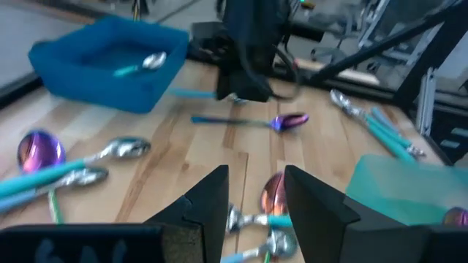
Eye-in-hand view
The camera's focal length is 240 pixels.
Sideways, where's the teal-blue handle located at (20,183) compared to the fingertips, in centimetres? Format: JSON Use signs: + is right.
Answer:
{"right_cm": -23}
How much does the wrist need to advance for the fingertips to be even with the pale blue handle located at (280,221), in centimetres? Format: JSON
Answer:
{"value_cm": 12}
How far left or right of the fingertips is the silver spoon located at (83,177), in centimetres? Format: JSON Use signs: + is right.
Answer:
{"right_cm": -18}
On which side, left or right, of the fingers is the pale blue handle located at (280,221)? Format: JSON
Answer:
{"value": "right"}
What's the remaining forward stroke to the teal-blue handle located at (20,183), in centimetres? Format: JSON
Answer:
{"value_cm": 11}
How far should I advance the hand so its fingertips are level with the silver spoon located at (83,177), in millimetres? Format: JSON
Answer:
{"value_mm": 138}
